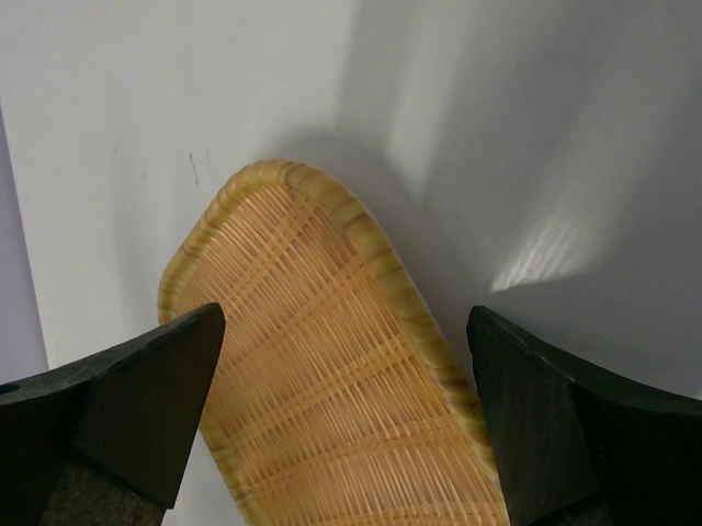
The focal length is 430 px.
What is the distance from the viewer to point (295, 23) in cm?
16.5

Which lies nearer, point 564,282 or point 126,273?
point 564,282

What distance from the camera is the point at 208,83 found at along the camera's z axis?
0.209 metres

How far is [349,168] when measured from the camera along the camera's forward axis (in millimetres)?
166

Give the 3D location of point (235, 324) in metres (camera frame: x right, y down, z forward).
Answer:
(-0.064, 0.033, 0.222)

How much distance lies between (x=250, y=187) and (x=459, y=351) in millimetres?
107

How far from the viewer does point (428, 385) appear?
6.01 inches

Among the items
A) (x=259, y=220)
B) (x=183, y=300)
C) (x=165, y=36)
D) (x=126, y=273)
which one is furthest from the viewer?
(x=126, y=273)

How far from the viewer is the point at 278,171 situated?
0.166 metres

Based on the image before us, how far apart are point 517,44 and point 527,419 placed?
9.8 cm

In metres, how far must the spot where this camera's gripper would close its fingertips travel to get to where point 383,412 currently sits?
0.050

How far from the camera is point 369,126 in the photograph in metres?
0.155

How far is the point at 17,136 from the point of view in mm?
434

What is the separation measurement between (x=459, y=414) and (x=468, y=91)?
3.94 inches

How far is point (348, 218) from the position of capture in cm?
14.7

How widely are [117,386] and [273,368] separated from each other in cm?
13.2

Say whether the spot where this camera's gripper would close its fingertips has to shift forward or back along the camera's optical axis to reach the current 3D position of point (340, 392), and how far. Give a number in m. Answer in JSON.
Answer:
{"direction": "forward", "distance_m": 0.036}

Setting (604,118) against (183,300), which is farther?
(183,300)

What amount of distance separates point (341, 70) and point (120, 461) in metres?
0.138

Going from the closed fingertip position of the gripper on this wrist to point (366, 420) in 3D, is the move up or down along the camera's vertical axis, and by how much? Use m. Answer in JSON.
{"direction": "down", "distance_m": 0.048}

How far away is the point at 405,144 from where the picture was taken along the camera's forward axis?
0.486 ft

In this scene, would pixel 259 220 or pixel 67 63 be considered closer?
pixel 259 220

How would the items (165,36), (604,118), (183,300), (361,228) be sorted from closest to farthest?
(604,118), (361,228), (165,36), (183,300)

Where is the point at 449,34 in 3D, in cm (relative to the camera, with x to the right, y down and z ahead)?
(2.7, -6.8, 12.9)

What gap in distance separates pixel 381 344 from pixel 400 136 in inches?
3.01

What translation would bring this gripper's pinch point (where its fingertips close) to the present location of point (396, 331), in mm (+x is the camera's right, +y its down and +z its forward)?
(19, 7, 8)

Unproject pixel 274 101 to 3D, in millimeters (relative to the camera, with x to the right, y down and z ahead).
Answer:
(-36, -68, 183)
